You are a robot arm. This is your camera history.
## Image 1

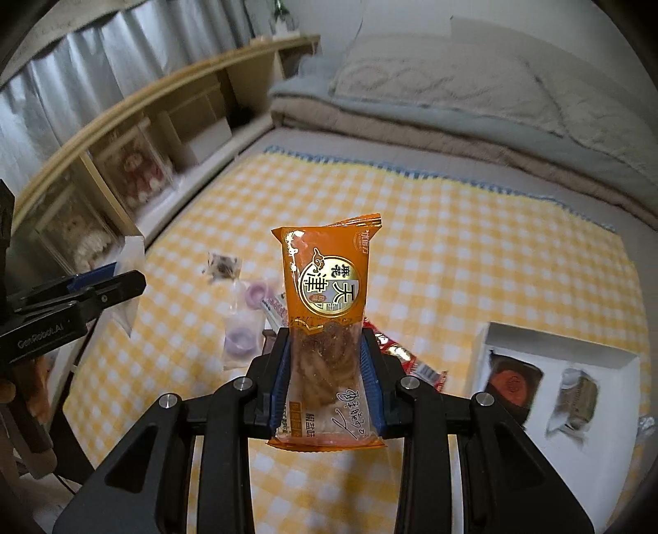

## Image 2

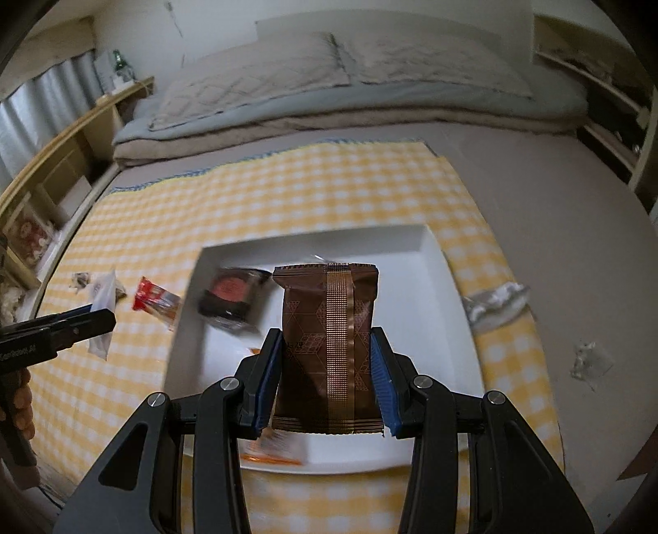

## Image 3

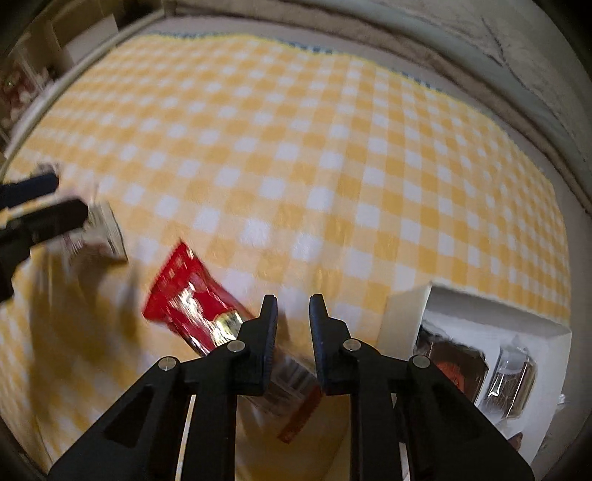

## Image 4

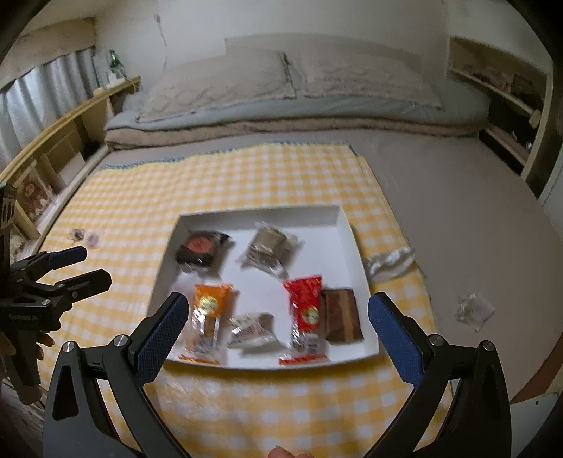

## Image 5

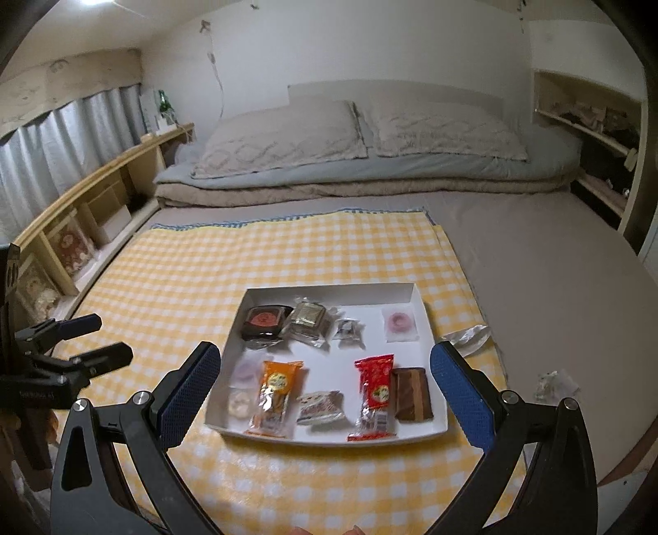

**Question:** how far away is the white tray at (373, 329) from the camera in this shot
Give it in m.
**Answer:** 0.422 meters

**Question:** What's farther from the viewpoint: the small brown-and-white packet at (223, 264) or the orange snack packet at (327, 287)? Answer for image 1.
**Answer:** the small brown-and-white packet

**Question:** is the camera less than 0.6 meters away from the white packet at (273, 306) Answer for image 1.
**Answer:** yes

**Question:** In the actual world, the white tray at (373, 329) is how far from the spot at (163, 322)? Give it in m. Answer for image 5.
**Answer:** 0.438 meters

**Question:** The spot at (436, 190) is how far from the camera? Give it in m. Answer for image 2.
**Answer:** 0.414 meters

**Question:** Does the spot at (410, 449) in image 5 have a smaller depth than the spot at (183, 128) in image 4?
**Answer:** yes

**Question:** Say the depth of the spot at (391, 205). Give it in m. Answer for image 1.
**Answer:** 0.427 meters

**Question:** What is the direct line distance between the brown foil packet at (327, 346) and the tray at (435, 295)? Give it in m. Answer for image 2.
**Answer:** 0.234 meters

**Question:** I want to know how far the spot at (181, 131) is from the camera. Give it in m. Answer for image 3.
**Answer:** 0.180 meters

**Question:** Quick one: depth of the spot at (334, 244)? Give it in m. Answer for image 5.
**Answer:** 0.612 meters

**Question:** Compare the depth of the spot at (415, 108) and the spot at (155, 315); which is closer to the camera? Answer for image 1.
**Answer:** the spot at (155, 315)

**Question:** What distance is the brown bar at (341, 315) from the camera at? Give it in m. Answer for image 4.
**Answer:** 0.284 meters

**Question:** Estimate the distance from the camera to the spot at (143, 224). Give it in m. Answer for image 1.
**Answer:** 0.488 meters

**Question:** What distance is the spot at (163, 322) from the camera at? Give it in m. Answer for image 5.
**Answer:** 0.468 meters

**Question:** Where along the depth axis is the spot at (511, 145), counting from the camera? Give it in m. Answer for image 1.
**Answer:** 0.454 meters

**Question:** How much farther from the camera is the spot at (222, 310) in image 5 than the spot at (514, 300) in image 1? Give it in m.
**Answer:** 0.212 meters

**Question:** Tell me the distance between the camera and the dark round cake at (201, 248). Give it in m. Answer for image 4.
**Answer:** 0.357 meters

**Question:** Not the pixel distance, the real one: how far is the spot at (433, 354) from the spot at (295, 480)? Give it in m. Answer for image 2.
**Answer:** 0.200 meters

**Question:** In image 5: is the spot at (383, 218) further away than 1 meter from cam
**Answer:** no

